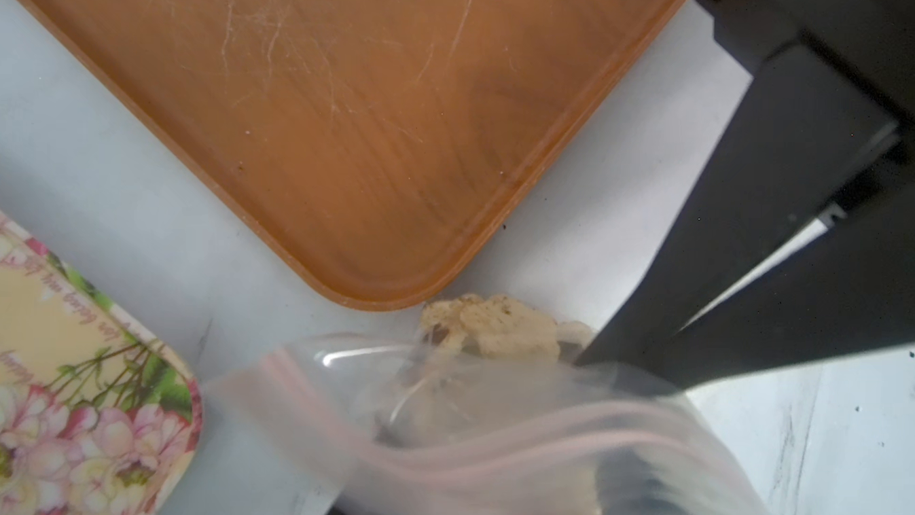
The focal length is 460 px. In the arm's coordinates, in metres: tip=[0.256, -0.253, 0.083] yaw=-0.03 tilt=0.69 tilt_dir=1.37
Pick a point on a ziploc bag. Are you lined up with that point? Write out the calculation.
Ziploc bag: at (410, 424)
Going straight down, the gripper lands at: (480, 387)
Offset right in the picture ~ -0.020 m
Offset up in the picture ~ 0.006 m, ignoring height (the point only appears below the landing spot because of the viewpoint)
Picture right, in the arm's axes = (cos(yaw), sin(yaw)) = (cos(-0.03), sin(-0.03)) = (1.000, -0.030)
Picture up, in the arm's axes = (-sin(yaw), cos(yaw)) = (0.030, 1.000)
Move = offset right * picture right + offset up * picture up = -0.020 * (1.000, -0.030) + 0.006 * (0.030, 1.000) = (-0.020, 0.007) m
New position = tip + move = (0.256, -0.253) + (-0.020, 0.007) = (0.236, -0.246) m
Distance to move = sqrt((-0.020)**2 + 0.007**2) = 0.021 m
Lined up (within 0.02 m)? 0.021 >= 0.02, so no
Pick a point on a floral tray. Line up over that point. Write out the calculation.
Floral tray: at (30, 403)
Going straight down, the gripper lands at: (480, 387)
Offset right in the picture ~ -0.141 m
Offset up in the picture ~ -0.001 m
Picture right, in the arm's axes = (cos(yaw), sin(yaw)) = (cos(-0.03), sin(-0.03)) = (1.000, -0.030)
Picture up, in the arm's axes = (-sin(yaw), cos(yaw)) = (0.030, 1.000)
Move = offset right * picture right + offset up * picture up = -0.141 * (1.000, -0.030) + (-0.001) * (0.030, 1.000) = (-0.141, 0.003) m
New position = tip + move = (0.256, -0.253) + (-0.141, 0.003) = (0.115, -0.250) m
Distance to move = sqrt((-0.141)**2 + 0.003**2) = 0.141 m
Already lined up (within 0.02 m)? 0.141 >= 0.02, so no
